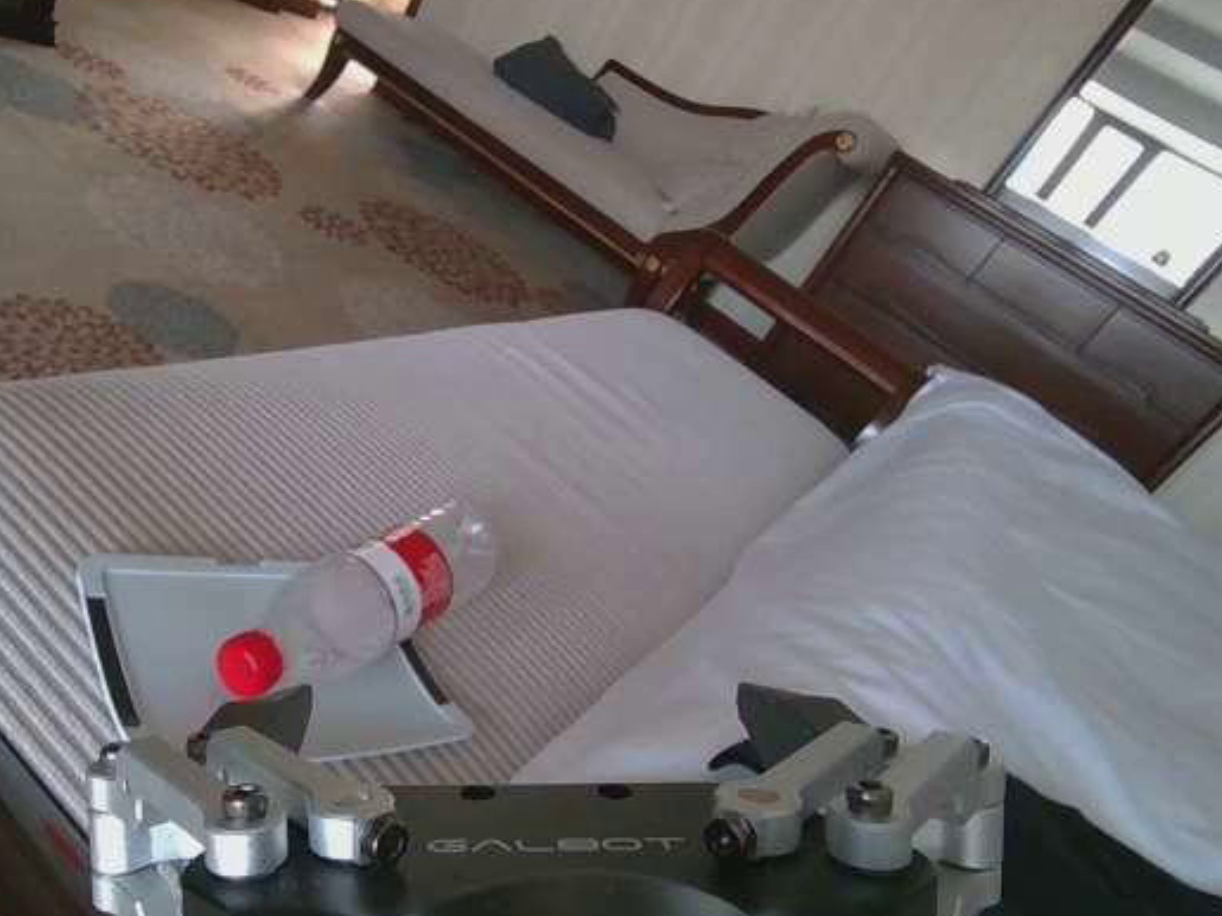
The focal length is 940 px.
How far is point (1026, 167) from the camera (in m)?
2.970
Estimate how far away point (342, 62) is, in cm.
338.7
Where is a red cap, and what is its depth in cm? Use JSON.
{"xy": [247, 660], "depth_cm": 46.0}
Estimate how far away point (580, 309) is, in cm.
295.7
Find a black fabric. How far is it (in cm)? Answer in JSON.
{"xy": [537, 67], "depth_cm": 337.1}
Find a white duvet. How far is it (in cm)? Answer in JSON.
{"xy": [981, 582], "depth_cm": 66.5}
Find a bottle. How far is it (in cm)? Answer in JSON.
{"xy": [354, 606], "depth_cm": 50.5}
